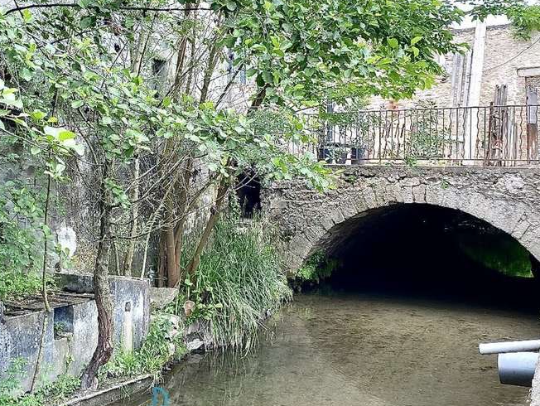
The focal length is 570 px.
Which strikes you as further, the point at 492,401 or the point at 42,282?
the point at 492,401

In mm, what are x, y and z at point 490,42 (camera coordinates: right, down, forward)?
(4829, -3544, 12796)

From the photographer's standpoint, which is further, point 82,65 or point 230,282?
point 230,282

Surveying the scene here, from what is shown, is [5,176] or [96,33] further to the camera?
[5,176]

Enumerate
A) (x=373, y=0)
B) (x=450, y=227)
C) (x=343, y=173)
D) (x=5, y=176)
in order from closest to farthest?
(x=373, y=0), (x=5, y=176), (x=343, y=173), (x=450, y=227)

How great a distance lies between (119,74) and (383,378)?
4081mm

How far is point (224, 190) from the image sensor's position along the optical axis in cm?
640

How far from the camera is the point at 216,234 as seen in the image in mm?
6925

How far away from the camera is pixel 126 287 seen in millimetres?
4818

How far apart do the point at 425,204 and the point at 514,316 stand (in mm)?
2029

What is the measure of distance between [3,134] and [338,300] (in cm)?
585

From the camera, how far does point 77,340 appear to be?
4385 mm

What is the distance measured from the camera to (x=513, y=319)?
8.14 meters

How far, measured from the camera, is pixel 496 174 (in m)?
7.59

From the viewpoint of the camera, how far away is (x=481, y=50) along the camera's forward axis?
41.8ft

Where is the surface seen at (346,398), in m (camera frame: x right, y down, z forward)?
(0.65, 1.67, 5.13)

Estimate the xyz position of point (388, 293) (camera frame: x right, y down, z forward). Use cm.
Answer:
(190, 146, 965)

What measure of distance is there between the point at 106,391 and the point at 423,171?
16.8 ft

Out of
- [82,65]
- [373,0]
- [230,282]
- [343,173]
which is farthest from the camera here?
[343,173]

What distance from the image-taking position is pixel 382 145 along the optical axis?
9195mm

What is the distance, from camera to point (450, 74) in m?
13.0

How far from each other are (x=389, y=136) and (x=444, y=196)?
4.62 ft

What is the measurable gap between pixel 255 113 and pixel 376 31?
2.17m
